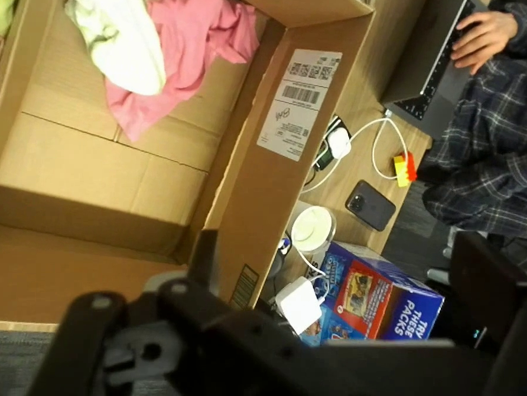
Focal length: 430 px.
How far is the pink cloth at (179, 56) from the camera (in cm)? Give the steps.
Real span ~ 12.6 cm
Endpoints: (148, 11), (199, 85)
Span in the image = sqrt((199 - 148)**2 + (85 - 11)**2) = 90 px
Distance = focal length * real span / span in the image = 430 * 12.6 / 90 = 60.2 cm
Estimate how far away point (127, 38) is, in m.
0.581
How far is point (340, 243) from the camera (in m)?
0.945
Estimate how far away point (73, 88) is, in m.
0.627
